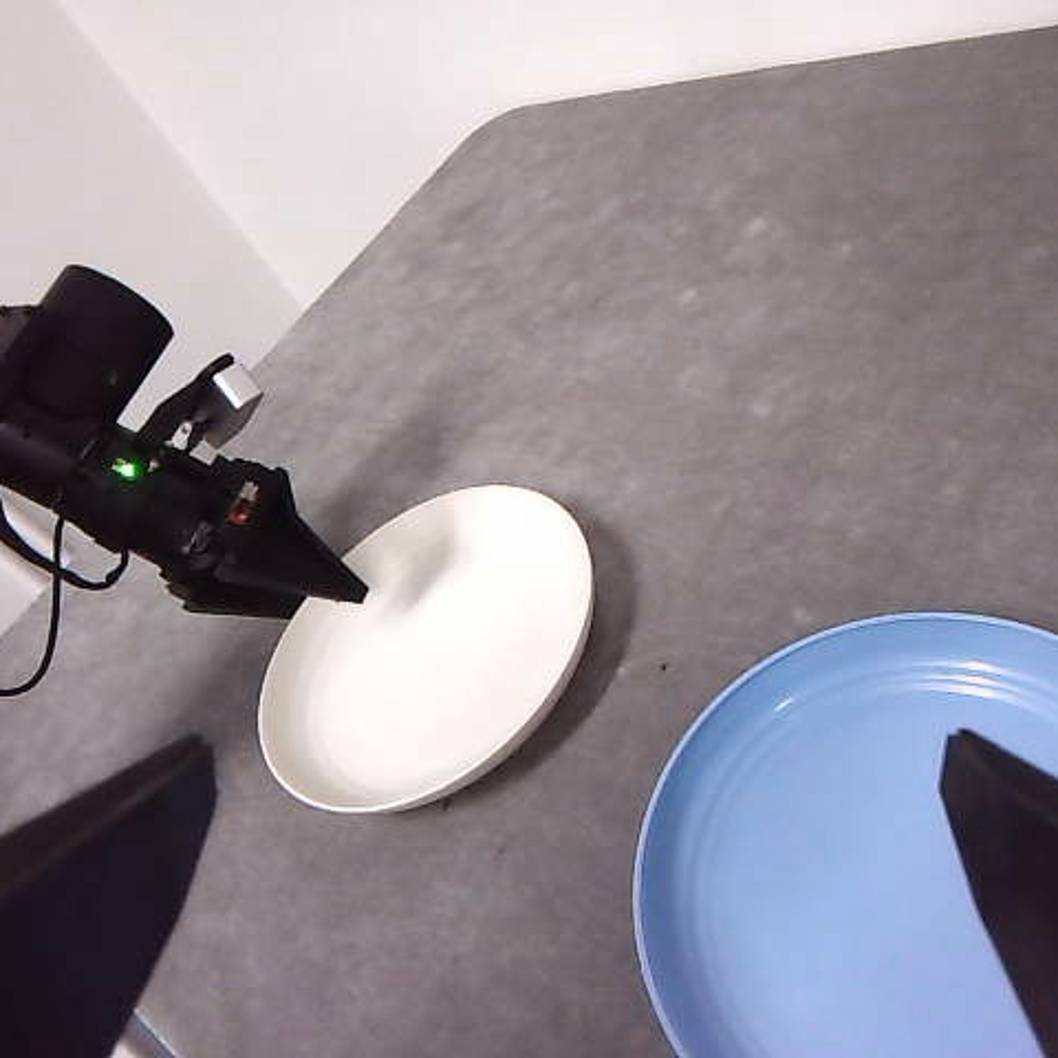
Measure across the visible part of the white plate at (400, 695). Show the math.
Physical size ≈ 19.5 cm
Opposite edges: (300, 796), (560, 509)
Size in the image = √((560 - 300)² + (796 - 509)²) = 387 px
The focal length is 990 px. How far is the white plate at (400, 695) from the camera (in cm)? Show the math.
Distance from the camera = focal length × physical size / size in the image = 990 × 19.5 / 387 = 49.9 cm
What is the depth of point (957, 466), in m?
0.463
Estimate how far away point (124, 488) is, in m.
0.475
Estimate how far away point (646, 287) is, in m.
0.678
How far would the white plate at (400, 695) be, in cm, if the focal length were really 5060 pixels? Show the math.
Distance from the camera = focal length × physical size / size in the image = 5060 × 19.5 / 387 = 255.0 cm
